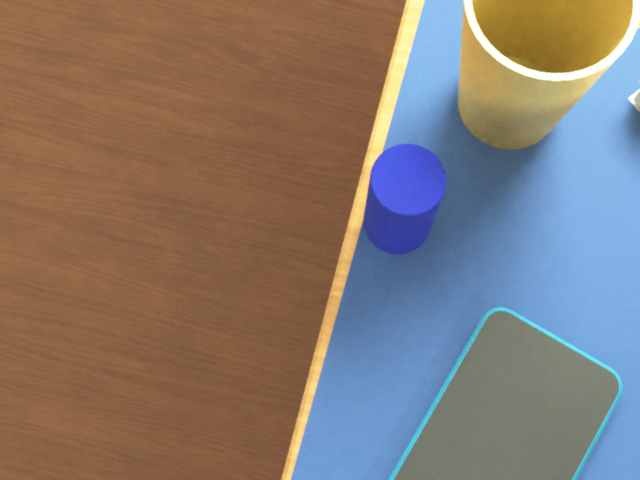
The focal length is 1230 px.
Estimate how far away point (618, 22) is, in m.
0.53
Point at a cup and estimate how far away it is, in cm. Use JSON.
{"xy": [540, 44], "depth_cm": 60.7}
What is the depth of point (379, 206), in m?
0.54
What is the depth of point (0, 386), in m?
1.30
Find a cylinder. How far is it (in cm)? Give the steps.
Location: (403, 198)
Edge pixels: (368, 187), (437, 210)
Size in the image = sqrt((437 - 368)^2 + (210 - 187)^2) = 73 px
Physical size: about 3.3 cm
Distance from the camera = focal length * physical size / size in the image = 1230 * 3.3 / 73 = 55.6 cm
